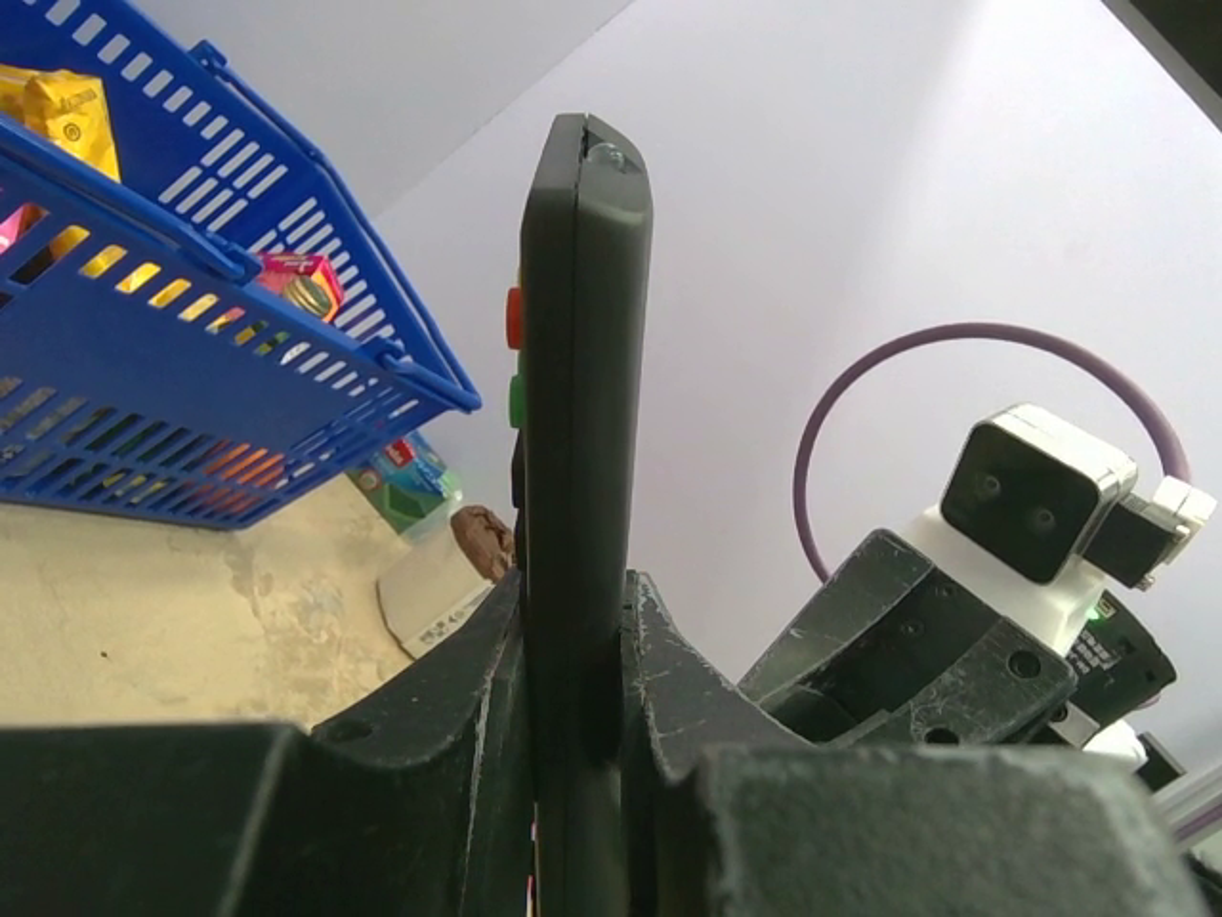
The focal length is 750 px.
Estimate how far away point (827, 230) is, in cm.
80.2
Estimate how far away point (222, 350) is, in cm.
37.5
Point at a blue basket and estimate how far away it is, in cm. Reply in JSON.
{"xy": [146, 409], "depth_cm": 38.5}
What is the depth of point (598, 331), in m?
0.082
